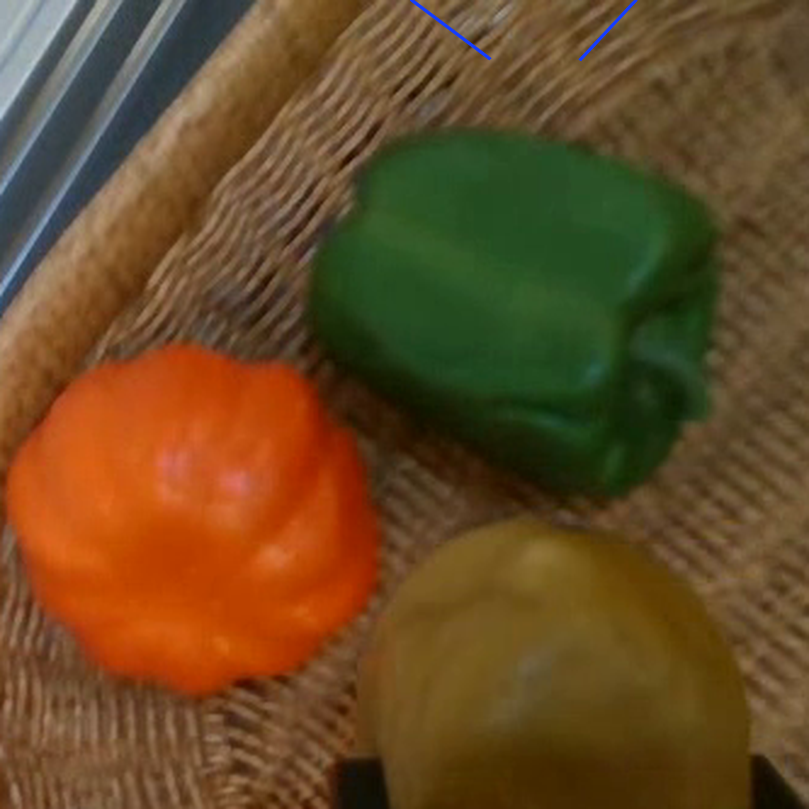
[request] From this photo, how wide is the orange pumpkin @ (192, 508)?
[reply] From the image, the width of the orange pumpkin @ (192, 508) is estimated at 79 millimeters.
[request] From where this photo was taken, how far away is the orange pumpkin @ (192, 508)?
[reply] The range from the camera to the orange pumpkin @ (192, 508) is 312 millimeters.
